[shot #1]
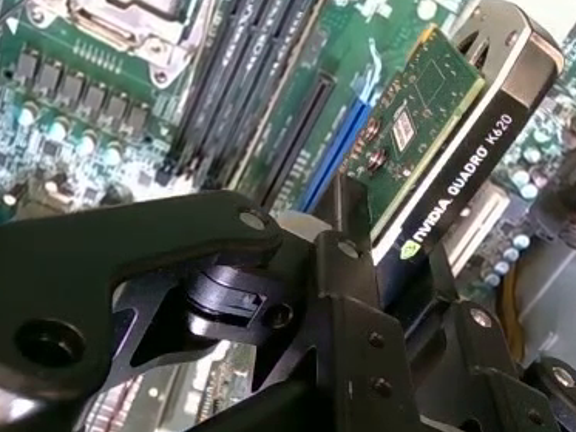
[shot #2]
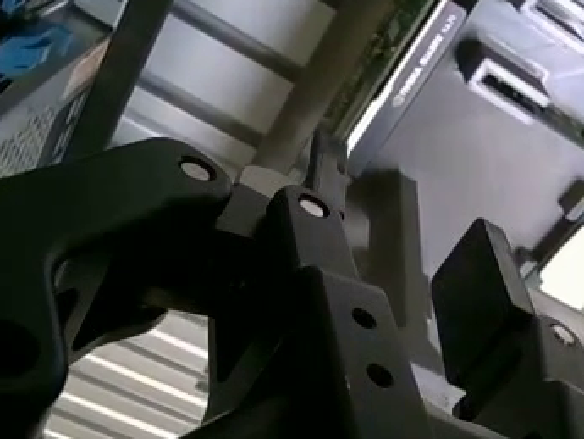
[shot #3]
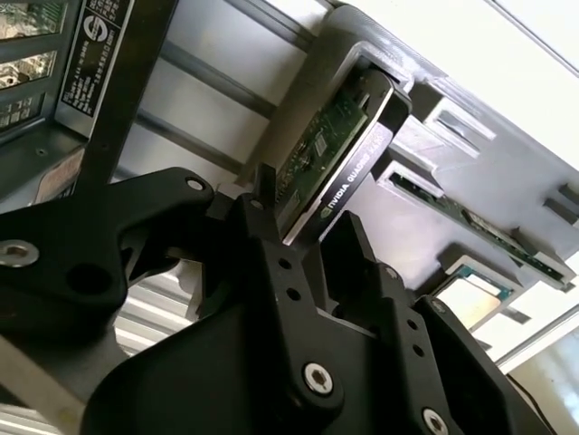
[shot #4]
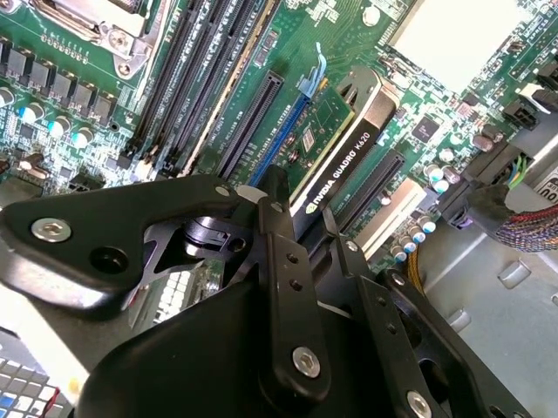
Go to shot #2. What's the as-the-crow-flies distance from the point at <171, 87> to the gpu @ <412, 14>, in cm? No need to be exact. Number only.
14
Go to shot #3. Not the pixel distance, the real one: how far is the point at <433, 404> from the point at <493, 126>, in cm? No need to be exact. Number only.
17
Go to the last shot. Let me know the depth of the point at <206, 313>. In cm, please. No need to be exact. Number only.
7
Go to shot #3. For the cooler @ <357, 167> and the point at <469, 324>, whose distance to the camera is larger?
point at <469, 324>
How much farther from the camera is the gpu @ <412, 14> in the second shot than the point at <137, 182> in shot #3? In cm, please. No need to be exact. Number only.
13
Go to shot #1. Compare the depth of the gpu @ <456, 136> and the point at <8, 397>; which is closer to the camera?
point at <8, 397>
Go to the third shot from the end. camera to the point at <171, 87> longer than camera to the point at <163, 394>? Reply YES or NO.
NO
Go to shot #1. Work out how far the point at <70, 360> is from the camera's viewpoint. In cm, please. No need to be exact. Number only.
7
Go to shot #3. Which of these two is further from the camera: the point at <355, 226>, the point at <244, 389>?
point at <355, 226>
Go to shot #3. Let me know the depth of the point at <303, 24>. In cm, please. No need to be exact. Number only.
17
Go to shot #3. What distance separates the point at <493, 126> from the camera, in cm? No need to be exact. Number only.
19
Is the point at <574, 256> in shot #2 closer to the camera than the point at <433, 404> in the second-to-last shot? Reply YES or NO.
NO
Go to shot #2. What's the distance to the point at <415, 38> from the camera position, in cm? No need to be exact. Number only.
22
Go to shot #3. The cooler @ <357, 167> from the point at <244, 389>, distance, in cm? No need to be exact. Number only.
9
